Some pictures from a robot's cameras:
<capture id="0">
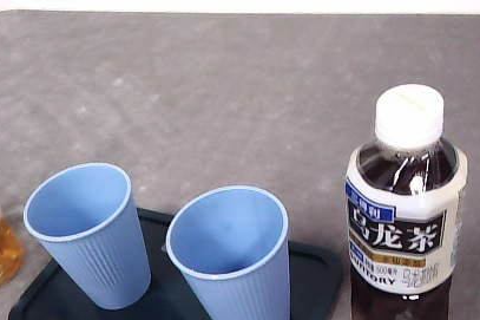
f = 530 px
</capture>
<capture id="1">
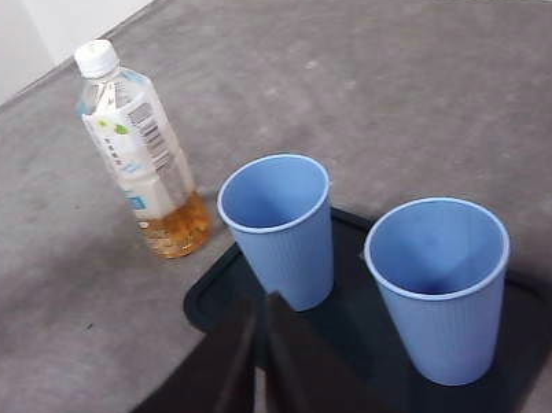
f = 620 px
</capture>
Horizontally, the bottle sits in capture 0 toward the right.
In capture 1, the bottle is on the left.
